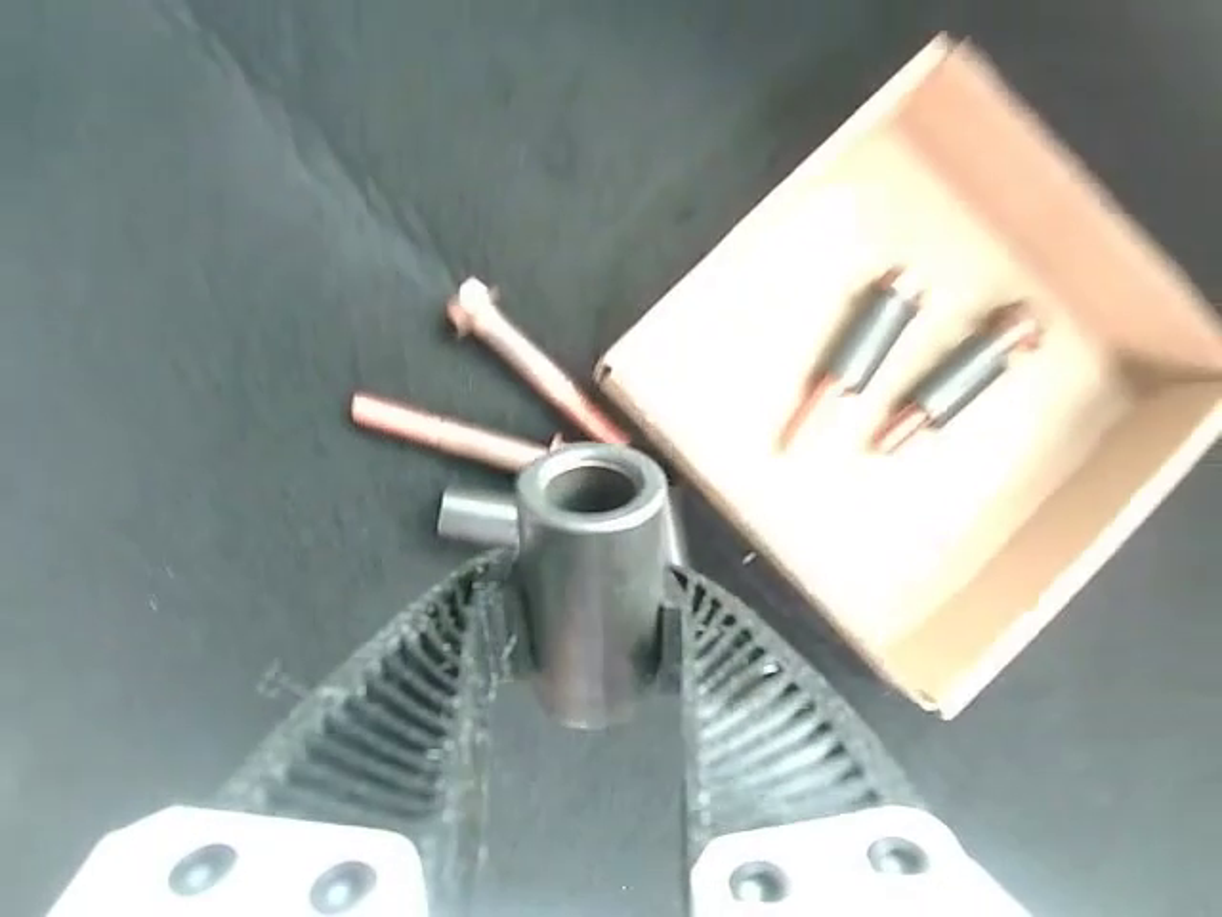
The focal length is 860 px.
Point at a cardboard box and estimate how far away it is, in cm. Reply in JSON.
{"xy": [802, 526], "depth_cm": 29.8}
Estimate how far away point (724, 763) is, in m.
0.09
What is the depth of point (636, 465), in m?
0.12
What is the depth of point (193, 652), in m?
0.29
